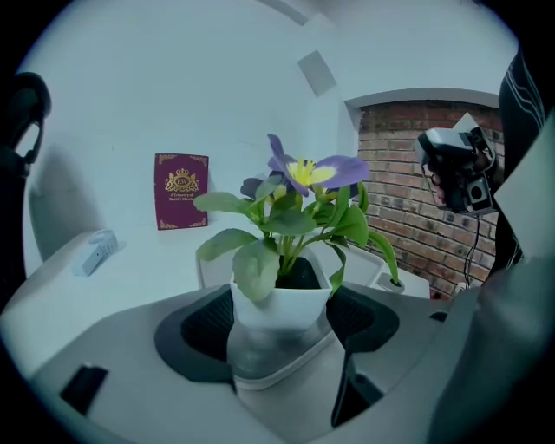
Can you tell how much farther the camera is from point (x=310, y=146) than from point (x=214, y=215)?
about 184 millimetres
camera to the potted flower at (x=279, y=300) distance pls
about 66 millimetres
